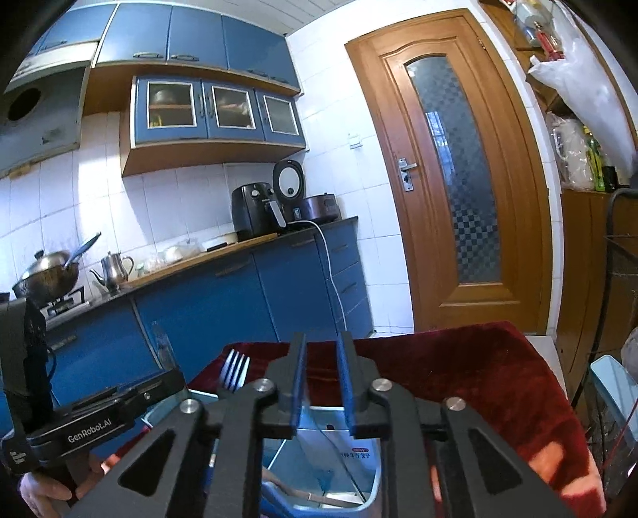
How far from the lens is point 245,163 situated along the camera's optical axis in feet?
4.680

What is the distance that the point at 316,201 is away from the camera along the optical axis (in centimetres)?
131.4

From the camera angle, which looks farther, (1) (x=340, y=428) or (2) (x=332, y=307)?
(2) (x=332, y=307)

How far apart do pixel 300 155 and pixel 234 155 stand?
481 millimetres

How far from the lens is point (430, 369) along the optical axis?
297mm

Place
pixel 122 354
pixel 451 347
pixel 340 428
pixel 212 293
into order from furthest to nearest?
pixel 212 293 > pixel 122 354 > pixel 451 347 > pixel 340 428

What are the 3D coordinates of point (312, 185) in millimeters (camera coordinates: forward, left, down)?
(1554, 49, -608)

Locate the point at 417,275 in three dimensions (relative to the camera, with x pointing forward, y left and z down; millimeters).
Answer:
(1312, -555, -6)

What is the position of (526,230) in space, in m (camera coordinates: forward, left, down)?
(0.880, -1.036, -0.233)

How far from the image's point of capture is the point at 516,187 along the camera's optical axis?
85.1 centimetres

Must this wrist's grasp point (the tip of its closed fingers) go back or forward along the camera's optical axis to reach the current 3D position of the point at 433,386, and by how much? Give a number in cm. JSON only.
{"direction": "forward", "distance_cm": 13.3}

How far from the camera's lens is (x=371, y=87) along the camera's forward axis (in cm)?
106.6

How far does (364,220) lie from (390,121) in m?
0.617

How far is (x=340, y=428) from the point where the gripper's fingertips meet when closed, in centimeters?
7.1

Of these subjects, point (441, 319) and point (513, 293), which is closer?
point (513, 293)

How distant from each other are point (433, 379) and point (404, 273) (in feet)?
3.866

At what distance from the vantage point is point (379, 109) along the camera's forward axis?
1104 millimetres

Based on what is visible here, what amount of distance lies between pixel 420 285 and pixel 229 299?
1027mm

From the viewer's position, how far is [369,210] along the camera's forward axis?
139.5cm

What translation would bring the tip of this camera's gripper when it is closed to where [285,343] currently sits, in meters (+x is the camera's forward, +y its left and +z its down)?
(0.351, 0.070, 0.099)

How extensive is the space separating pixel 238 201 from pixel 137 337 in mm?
826

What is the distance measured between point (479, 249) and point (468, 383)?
1091 mm

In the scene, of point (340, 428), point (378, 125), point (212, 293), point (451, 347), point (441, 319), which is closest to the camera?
point (340, 428)

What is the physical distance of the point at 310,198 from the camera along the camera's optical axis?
1315 mm

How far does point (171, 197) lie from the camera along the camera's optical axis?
1066 mm

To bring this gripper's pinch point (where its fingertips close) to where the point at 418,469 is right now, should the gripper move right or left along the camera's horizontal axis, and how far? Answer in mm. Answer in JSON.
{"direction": "right", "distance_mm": 24}

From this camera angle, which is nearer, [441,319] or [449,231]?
[449,231]
